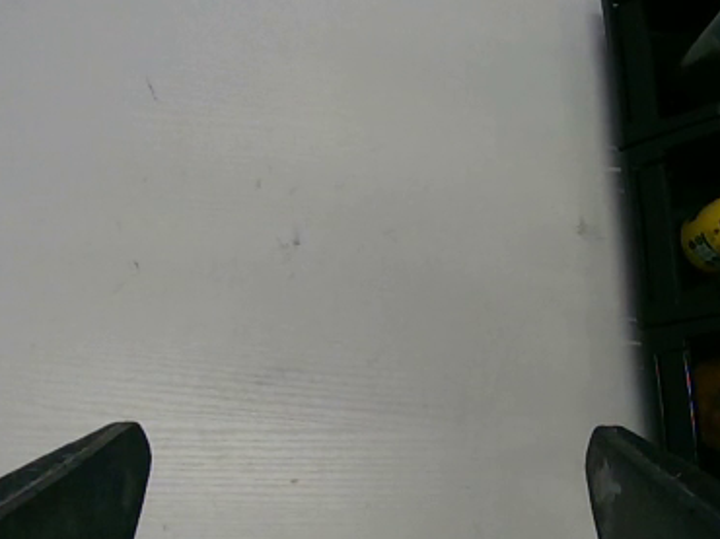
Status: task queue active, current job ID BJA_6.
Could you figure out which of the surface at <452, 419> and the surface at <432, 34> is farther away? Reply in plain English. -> The surface at <432, 34> is the more distant one.
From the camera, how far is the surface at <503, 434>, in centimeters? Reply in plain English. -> It's about 45.3cm away.
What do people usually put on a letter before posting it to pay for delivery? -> A postage stamp
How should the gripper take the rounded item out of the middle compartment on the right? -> Grip it gently and lift it straight up.
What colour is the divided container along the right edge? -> The divided container is black.
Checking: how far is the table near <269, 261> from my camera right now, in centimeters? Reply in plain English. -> About 47.0cm.
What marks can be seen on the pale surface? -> It has a few small dark scuffs and specks, with faint fine lines near the bottom.
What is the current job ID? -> BJA_6
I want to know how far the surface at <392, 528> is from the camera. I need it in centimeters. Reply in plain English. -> Estimated at 42.7cm.
